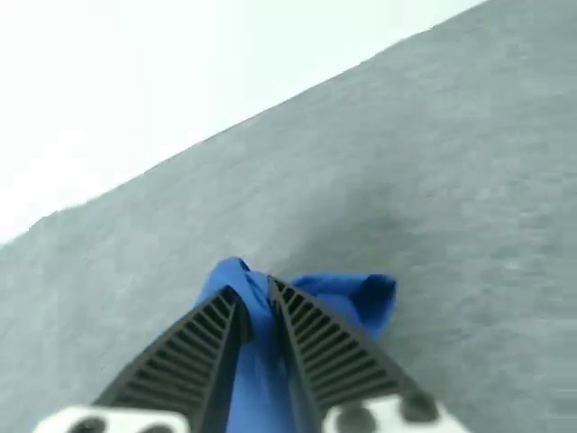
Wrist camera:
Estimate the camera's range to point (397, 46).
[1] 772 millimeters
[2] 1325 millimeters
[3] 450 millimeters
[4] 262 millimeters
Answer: [3]
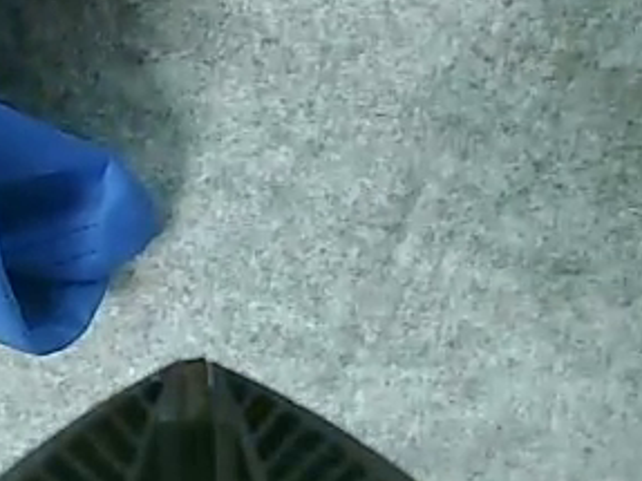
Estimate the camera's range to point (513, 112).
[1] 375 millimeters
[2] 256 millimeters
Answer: [2]
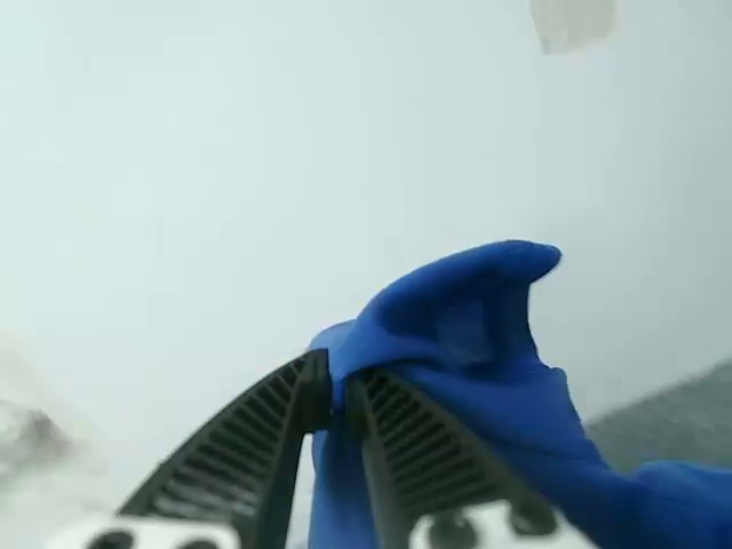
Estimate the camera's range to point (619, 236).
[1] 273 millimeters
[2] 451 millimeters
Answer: [2]
